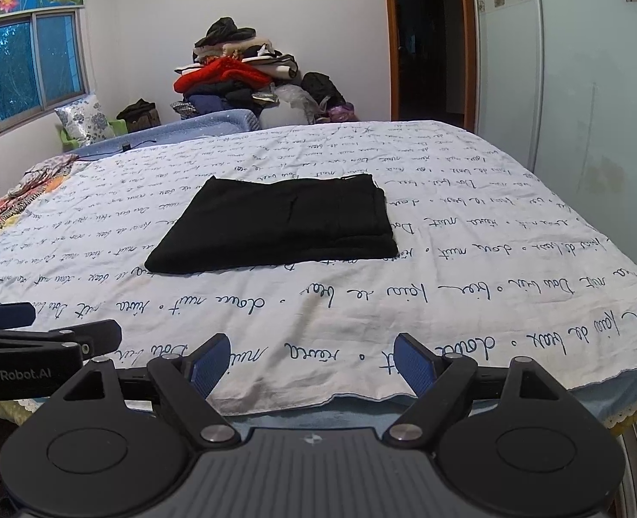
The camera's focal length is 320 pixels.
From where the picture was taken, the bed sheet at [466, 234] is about 0.339 metres away.
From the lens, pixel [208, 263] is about 0.322 metres away.
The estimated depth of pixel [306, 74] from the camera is 2.300 metres.
